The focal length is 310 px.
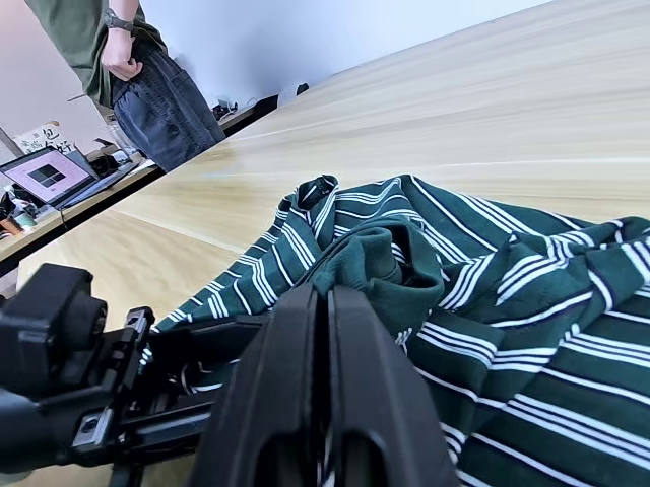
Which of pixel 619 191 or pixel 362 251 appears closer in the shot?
pixel 362 251

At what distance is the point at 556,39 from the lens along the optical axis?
38.0cm

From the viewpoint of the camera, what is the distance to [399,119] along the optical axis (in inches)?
15.72

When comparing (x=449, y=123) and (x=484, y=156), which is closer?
(x=484, y=156)

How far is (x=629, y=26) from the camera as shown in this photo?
1.059 feet

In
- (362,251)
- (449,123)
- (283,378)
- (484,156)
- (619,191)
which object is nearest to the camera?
(283,378)

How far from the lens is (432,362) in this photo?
13.3cm

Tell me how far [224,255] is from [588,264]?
0.280m

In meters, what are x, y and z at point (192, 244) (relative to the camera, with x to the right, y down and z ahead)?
(-0.158, -0.022, 0.370)

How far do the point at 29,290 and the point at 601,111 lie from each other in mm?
373

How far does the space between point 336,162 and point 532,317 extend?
295 millimetres

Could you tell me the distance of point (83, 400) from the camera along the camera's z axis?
0.426 feet

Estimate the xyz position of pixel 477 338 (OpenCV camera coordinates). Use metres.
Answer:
(0.066, 0.033, 0.132)

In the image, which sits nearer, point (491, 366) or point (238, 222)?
point (491, 366)

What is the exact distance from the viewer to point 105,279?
0.393m

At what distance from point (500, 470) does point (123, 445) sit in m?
0.149

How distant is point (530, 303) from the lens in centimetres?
13.6

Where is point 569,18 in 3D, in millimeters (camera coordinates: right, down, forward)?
(342, -340, 420)

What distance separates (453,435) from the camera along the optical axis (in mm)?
115

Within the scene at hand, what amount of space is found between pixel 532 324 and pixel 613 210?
8.9cm

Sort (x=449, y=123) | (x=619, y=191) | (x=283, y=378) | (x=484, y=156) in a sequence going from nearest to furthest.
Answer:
(x=283, y=378), (x=619, y=191), (x=484, y=156), (x=449, y=123)

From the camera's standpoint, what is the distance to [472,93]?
0.363 m

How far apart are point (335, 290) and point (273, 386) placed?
3.8 cm
